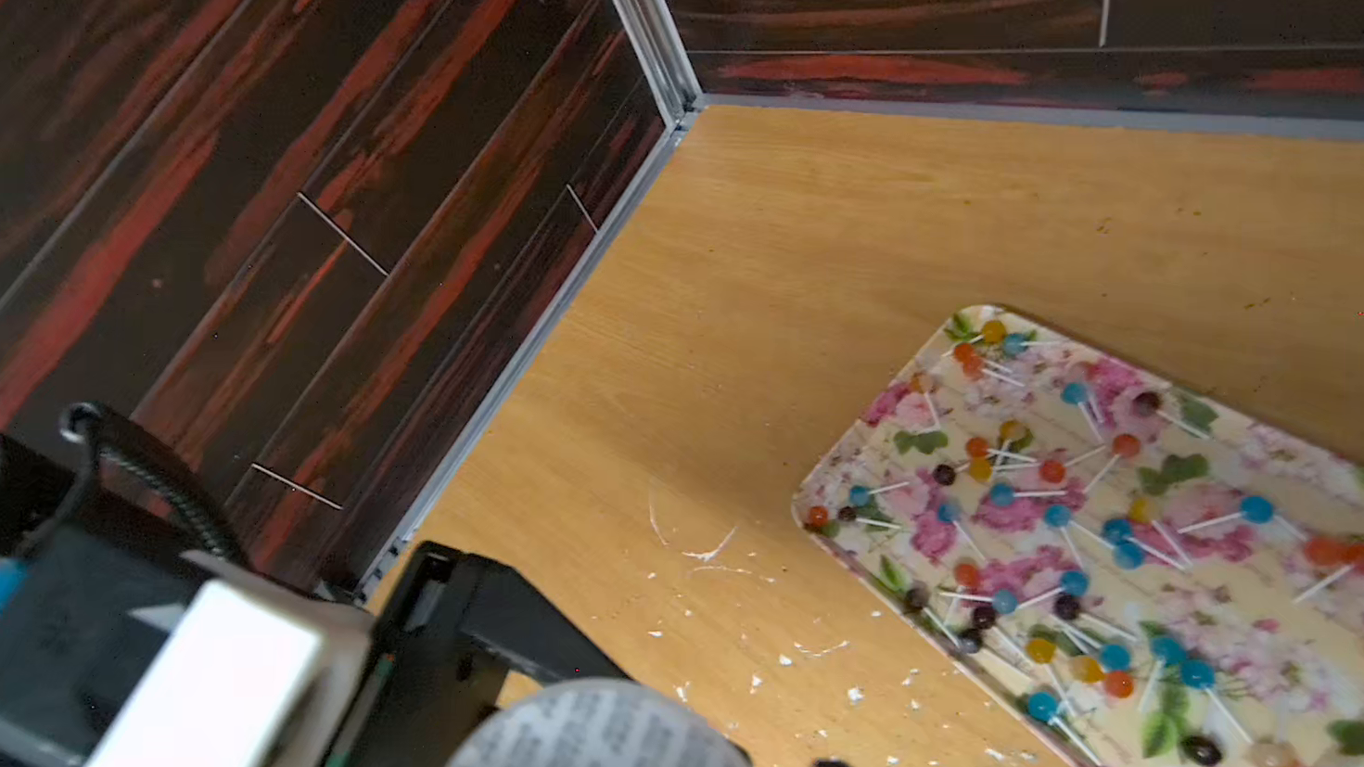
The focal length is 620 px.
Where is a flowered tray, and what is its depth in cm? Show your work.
Location: (1204, 589)
Endpoints: (1018, 715), (1269, 426)
Apparent size = sqrt((1269 - 1018)^2 + (715 - 426)^2) = 383 px
Real size: about 21.5 cm
Distance = focal length * real size / apparent size = 620 * 21.5 / 383 = 34.8 cm
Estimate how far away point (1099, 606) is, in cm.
37.0
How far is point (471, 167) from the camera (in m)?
0.687
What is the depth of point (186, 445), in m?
0.586
